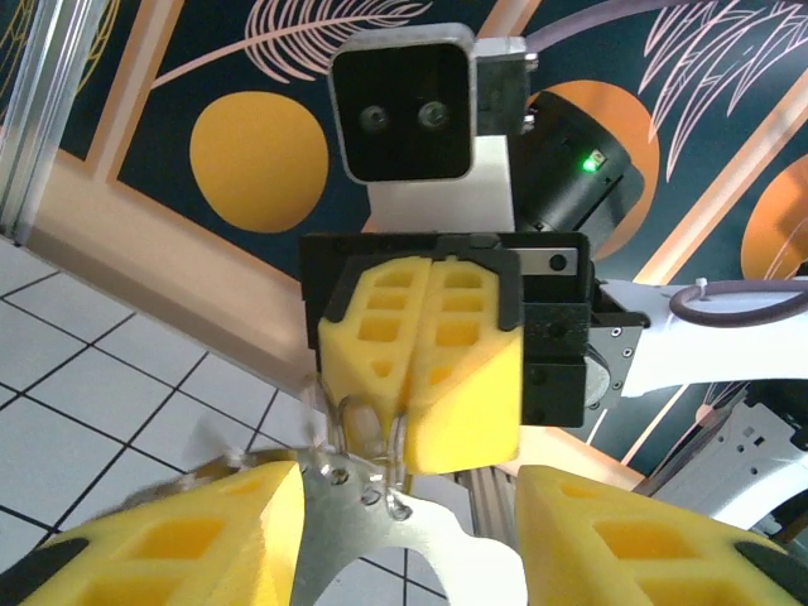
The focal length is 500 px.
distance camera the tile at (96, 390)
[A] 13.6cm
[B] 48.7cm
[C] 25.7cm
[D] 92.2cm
B

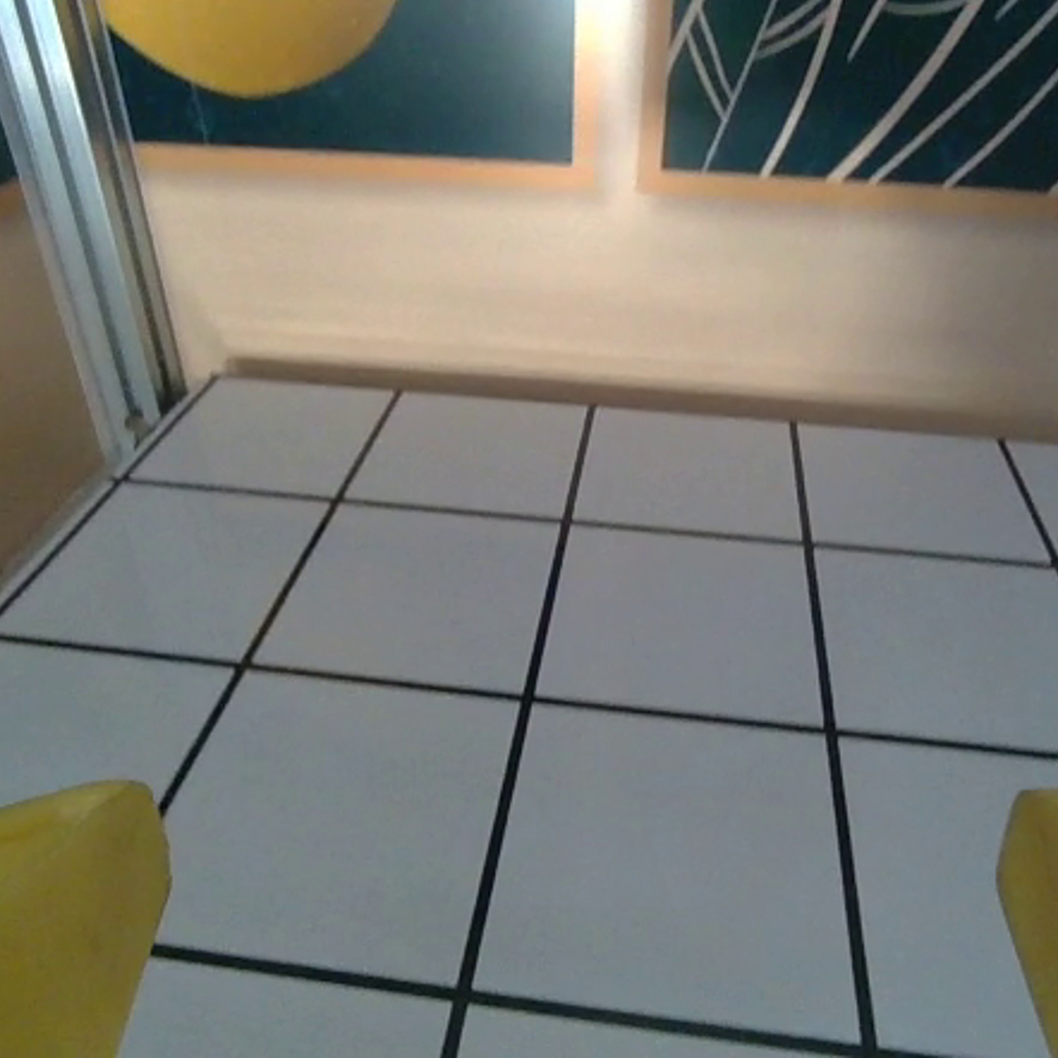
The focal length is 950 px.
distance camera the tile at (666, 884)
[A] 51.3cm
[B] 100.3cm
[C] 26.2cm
C

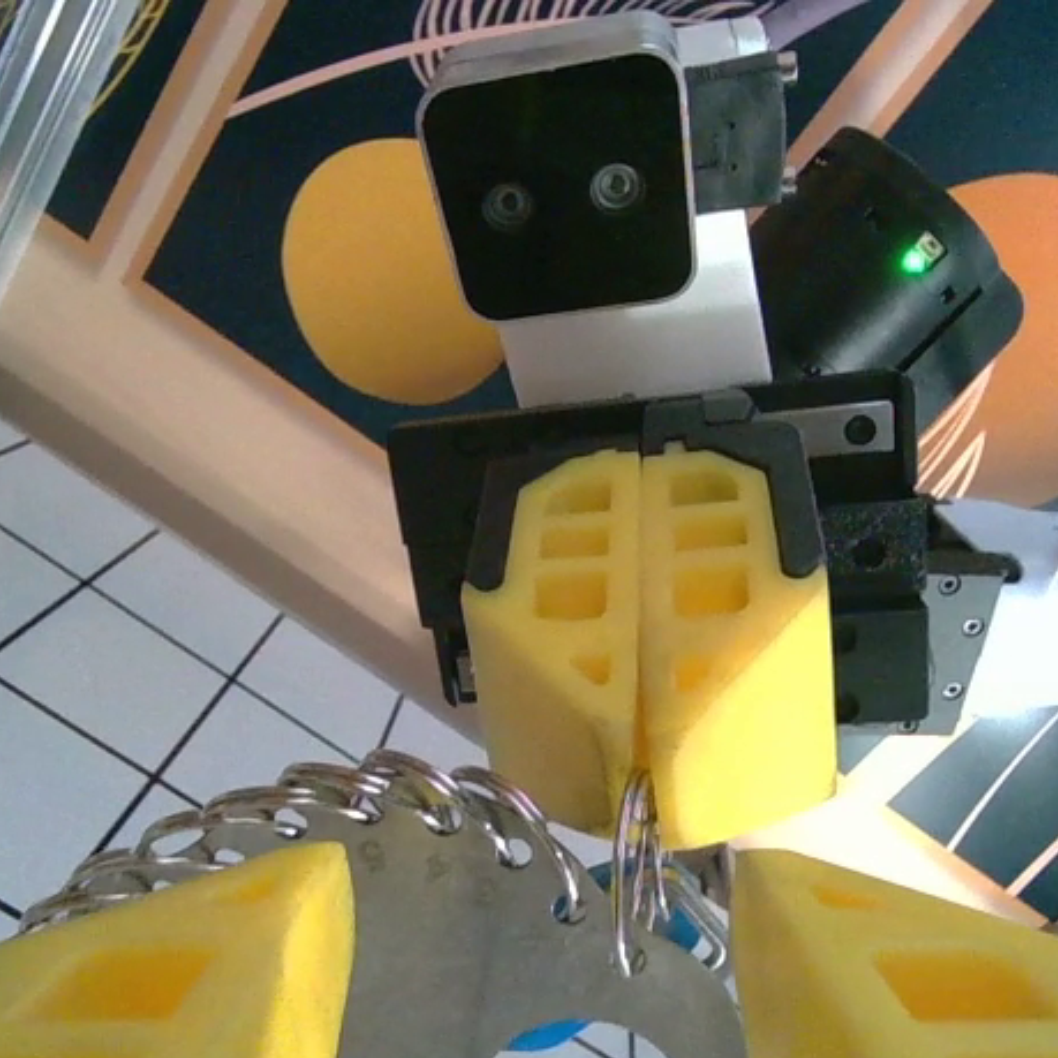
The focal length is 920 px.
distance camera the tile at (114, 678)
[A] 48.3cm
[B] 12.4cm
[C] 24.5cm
A

